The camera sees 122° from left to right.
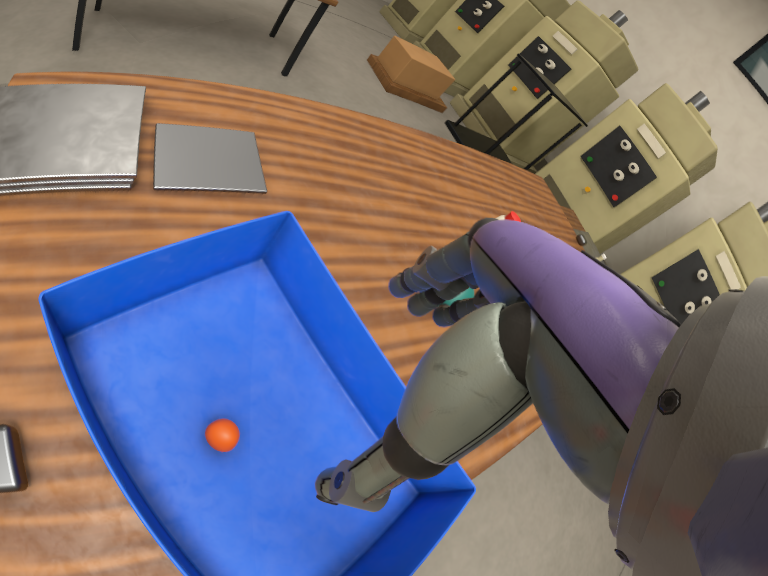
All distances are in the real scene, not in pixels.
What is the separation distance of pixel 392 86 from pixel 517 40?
2.23 m

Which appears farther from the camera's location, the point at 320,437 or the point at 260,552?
the point at 320,437

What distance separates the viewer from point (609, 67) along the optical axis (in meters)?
2.96

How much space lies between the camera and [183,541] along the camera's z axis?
1.181ft

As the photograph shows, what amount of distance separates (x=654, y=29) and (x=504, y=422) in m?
6.00

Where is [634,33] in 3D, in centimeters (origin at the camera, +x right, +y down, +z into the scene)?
(354.2, -359.9, 333.6)

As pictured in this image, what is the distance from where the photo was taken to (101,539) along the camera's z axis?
11.59 inches

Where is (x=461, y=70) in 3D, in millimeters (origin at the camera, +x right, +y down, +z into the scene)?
(1052, -2951, 4224)

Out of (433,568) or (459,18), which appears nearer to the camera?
(433,568)

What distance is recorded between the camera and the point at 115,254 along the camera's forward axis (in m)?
0.49

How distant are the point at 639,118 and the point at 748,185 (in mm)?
1951

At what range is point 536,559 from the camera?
1694 mm

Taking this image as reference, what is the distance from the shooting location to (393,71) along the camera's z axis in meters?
3.33

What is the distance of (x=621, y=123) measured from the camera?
2764mm

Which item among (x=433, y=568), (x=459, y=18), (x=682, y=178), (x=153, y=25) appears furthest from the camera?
(x=459, y=18)

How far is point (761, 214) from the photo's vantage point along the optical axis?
2.15 metres

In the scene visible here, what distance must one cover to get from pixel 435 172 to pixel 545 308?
1237 millimetres

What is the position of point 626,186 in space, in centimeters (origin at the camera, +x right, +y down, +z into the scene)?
(231.2, -96.8, 282.0)

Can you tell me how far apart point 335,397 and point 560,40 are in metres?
4.33

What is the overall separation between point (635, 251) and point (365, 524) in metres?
4.86

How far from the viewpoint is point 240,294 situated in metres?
0.60

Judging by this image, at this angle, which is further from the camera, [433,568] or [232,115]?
[433,568]

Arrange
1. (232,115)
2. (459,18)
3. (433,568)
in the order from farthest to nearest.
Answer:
(459,18) > (433,568) > (232,115)
